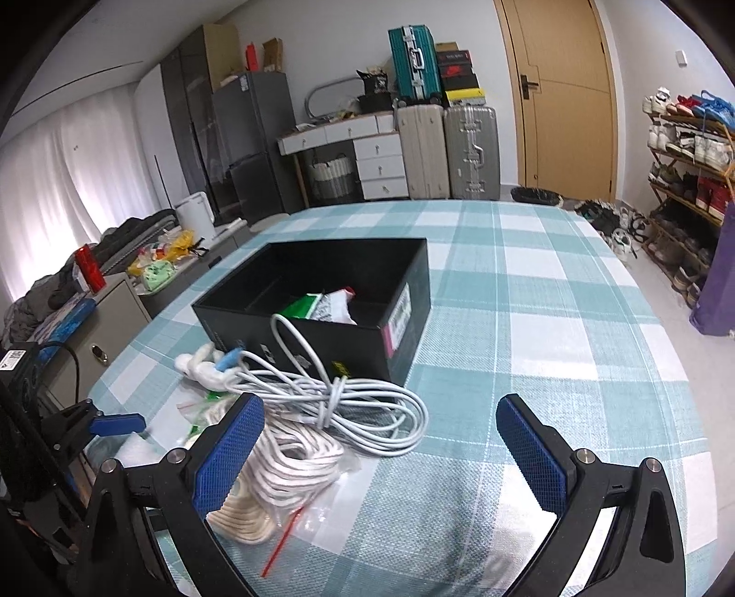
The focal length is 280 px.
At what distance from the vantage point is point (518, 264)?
0.32 m

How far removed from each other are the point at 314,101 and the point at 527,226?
2.41m

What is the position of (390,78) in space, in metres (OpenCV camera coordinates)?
(0.067, -1.686, 1.452)

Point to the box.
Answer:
[404,276]

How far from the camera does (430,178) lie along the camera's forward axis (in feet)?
5.80

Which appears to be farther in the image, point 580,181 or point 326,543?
point 580,181

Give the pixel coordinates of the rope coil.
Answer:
(276, 469)

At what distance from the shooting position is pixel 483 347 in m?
0.22

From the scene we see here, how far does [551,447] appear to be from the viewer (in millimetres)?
69

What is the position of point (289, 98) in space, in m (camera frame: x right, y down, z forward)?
(-0.840, -2.010, 1.903)

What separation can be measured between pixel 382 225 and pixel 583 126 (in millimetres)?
2341

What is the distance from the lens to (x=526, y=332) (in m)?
0.23

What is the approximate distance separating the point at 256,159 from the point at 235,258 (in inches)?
81.71

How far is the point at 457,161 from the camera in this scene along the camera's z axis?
162.3 centimetres

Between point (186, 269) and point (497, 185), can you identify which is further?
point (497, 185)

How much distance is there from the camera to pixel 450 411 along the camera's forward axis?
0.593ft

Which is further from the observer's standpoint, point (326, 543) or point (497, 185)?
point (497, 185)

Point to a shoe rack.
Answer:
[685, 175]

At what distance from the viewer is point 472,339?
0.23 meters

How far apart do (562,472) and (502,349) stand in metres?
0.17
